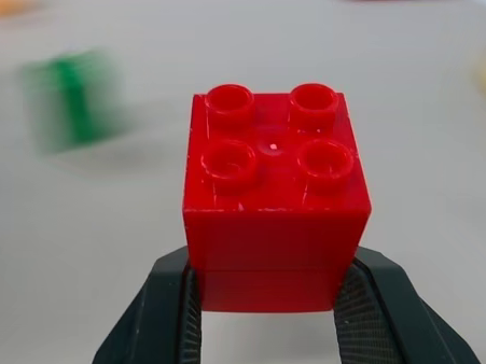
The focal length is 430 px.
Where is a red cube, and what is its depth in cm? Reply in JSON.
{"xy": [276, 208], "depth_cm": 7.2}
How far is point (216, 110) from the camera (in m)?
0.080
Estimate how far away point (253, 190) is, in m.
0.074
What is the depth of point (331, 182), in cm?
7.1
